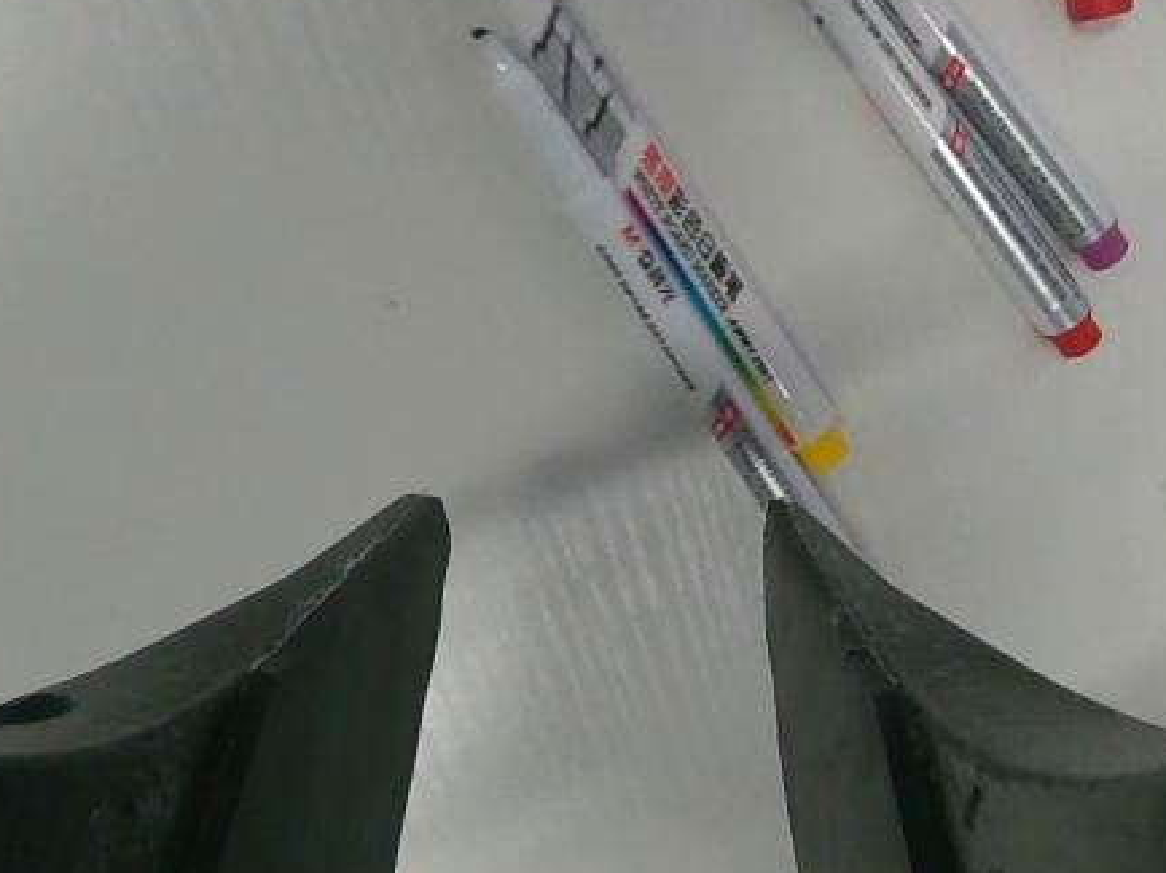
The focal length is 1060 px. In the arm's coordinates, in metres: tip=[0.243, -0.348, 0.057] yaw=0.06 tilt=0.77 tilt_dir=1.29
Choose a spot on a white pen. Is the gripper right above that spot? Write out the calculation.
White pen: at (1003, 229)
Where the gripper would land: (582, 465)
Error right in the image ~ 0.078 m
Error up in the image ~ 0.042 m
Image right, in the arm's axes = (cos(yaw), sin(yaw)) = (cos(0.06), sin(0.06)) = (0.998, 0.060)
Image up, in the arm's axes = (-sin(yaw), cos(yaw)) = (-0.060, 0.998)
Move = error right * image right + error up * image up = 0.078 * (0.998, 0.060) + 0.042 * (-0.060, 0.998) = (0.075, 0.047) m
Goal = tip + move = (0.243, -0.348) + (0.075, 0.047) = (0.318, -0.301) m
Length of the move = sqrt(0.075**2 + 0.047**2) = 0.089 m
Lined up (within 0.02 m)? 0.089 >= 0.02, so no
